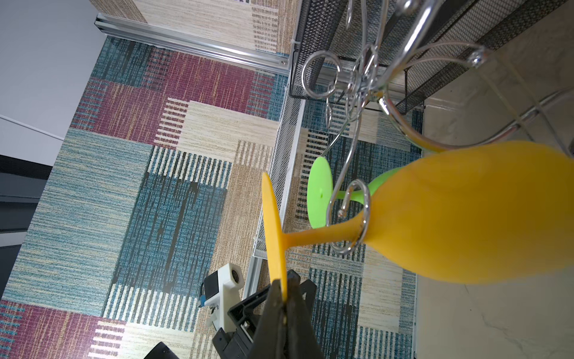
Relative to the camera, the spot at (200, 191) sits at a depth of 53 centimeters.
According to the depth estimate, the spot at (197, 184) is 53 centimeters from the camera.
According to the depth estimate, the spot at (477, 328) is 34 centimeters from the camera.
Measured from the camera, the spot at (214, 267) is 51 centimeters away.
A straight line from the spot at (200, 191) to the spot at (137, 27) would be 46 centimeters long.
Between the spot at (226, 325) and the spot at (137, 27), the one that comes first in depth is the spot at (226, 325).
